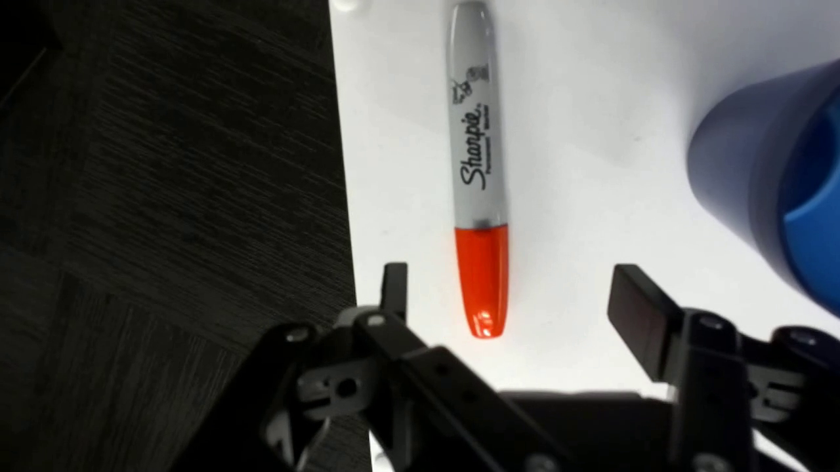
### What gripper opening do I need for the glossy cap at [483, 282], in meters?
roughly 0.021 meters

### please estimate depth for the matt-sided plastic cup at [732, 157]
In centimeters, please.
roughly 15.1 centimeters

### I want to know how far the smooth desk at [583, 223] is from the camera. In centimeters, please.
roughly 20.7 centimeters

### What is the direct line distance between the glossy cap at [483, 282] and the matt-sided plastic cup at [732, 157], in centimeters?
roughly 10.3 centimeters

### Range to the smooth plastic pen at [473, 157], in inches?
roughly 7.9 inches

